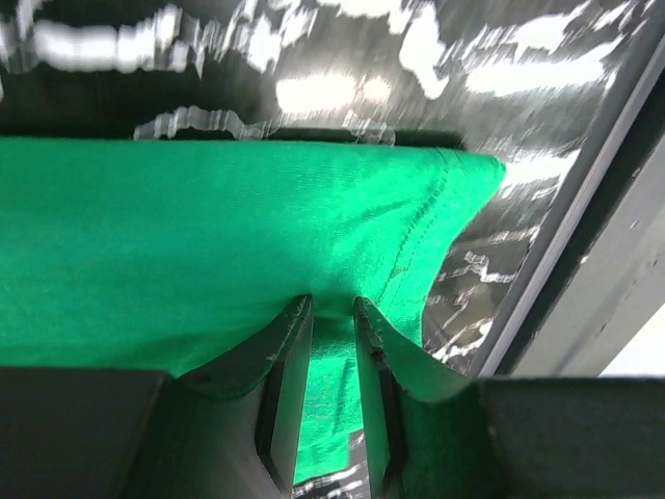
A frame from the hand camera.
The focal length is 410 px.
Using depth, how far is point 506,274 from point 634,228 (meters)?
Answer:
0.076
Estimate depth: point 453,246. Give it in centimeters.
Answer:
16.5
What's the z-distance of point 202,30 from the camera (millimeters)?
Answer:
84
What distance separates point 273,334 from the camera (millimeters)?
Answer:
102
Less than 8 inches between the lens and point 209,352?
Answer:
yes
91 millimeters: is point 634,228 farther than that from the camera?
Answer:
yes
